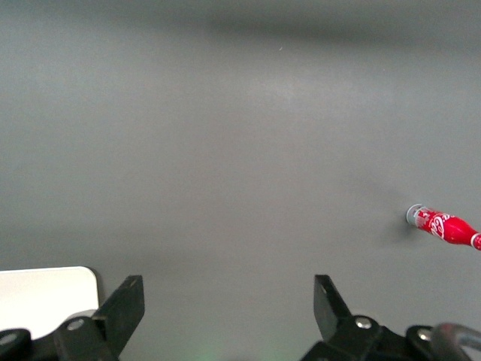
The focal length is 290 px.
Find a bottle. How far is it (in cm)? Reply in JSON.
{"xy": [448, 227], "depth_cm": 52.0}
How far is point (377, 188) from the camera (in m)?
0.629
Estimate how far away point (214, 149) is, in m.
0.588
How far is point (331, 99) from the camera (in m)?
0.593
